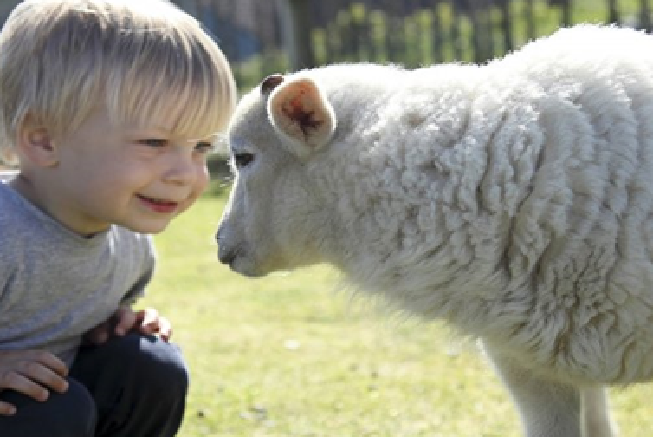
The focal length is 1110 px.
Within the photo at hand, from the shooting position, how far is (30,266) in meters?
2.42

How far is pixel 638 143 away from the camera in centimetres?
212

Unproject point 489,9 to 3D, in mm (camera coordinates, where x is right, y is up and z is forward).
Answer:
(1055, 1352, 7180)

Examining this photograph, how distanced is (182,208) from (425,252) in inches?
25.0

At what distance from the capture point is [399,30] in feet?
26.0

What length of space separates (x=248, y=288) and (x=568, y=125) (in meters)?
3.42

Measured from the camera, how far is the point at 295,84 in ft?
7.49

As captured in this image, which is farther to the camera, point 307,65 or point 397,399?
point 307,65

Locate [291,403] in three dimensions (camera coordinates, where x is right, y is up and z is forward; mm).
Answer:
(-114, -609, 3643)

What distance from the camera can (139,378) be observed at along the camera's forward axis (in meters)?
2.54

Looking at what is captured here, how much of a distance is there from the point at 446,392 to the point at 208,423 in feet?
2.60

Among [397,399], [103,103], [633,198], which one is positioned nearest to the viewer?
[633,198]

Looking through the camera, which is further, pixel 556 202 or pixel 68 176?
pixel 68 176

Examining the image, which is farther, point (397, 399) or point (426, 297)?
point (397, 399)

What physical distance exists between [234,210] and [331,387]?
1388mm

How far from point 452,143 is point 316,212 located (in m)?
0.37

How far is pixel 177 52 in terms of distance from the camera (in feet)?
8.28

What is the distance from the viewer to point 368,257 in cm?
230

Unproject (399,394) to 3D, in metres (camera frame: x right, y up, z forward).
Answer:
(0.24, -0.59, 3.69)

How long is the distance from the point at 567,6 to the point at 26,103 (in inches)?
187

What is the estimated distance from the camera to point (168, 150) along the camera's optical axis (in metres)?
2.49

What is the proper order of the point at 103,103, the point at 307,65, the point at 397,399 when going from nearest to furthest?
the point at 103,103
the point at 397,399
the point at 307,65

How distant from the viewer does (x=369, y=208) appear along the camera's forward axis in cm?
229
